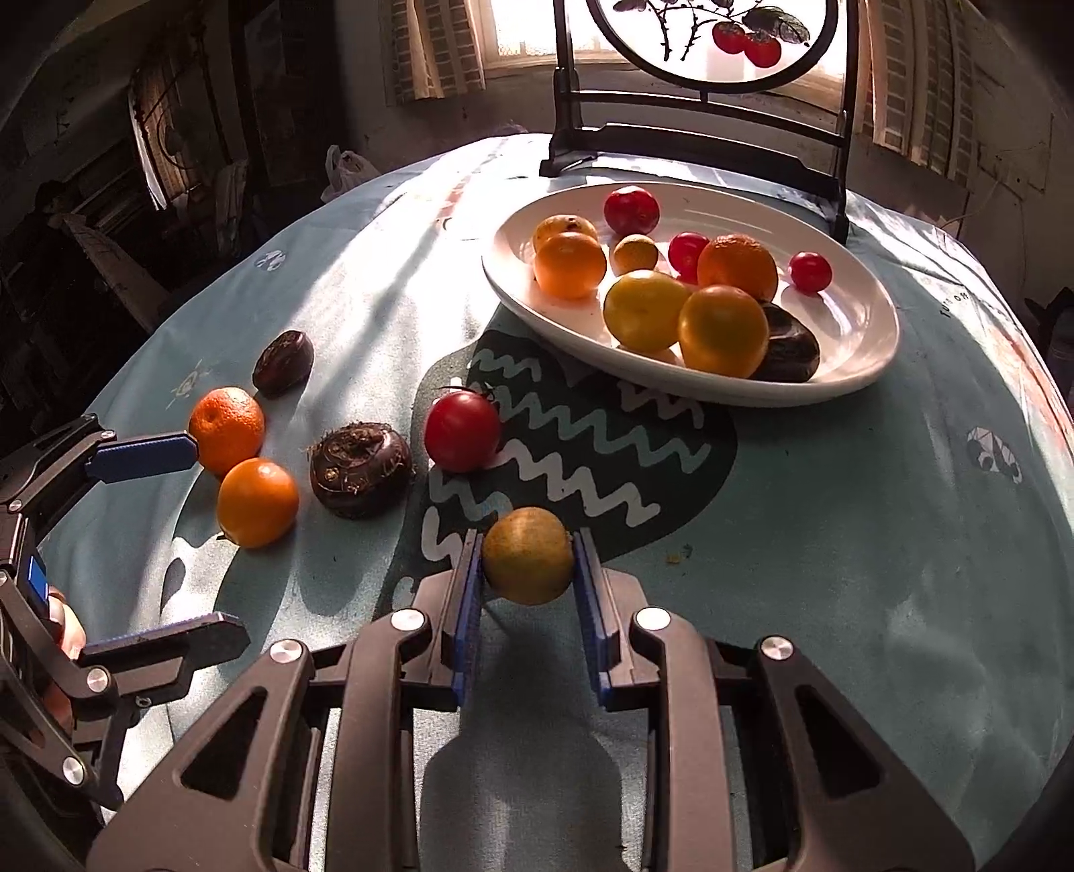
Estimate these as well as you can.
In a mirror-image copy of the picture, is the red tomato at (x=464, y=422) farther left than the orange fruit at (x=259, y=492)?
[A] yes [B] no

A

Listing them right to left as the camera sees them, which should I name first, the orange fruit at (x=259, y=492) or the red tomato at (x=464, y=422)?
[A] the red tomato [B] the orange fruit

A

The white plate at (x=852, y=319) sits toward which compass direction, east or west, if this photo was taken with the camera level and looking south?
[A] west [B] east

A

